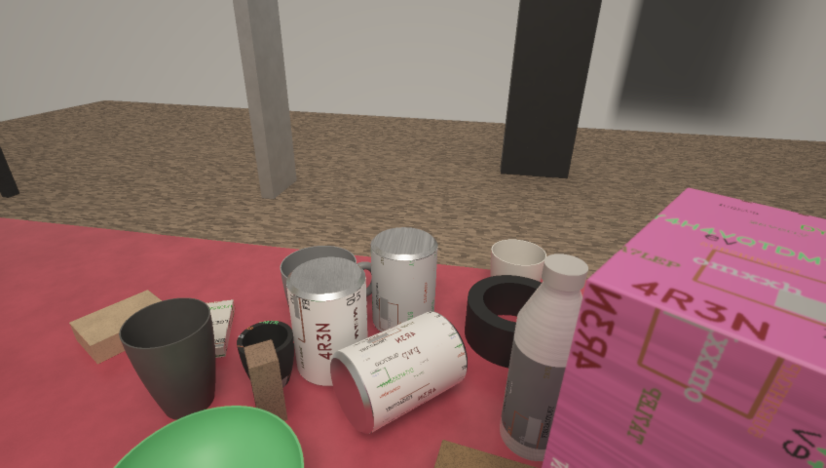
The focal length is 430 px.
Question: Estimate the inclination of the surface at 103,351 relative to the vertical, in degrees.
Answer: ~0 deg

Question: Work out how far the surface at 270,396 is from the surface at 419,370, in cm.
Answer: ~13.0 cm

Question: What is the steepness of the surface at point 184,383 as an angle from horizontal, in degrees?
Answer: ~82 deg

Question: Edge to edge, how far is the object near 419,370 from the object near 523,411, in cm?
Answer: ~4.0 cm

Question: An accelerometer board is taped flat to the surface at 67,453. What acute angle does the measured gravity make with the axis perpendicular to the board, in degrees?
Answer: ~0 deg

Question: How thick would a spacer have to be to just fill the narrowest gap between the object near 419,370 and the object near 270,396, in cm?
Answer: ~4.4 cm

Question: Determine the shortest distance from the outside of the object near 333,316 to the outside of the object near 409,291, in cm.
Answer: ~2.8 cm

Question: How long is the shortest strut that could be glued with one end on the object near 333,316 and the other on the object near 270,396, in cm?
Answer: ~2.8 cm

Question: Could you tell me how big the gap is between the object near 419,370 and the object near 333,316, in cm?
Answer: ~0.4 cm

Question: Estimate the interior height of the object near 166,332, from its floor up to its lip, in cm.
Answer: ~9.0 cm

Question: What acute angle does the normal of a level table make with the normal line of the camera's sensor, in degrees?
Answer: ~63 deg

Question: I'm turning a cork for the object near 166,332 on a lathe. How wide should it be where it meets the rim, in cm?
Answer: ~6.6 cm

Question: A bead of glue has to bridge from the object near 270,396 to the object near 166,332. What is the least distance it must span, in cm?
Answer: ~3.1 cm

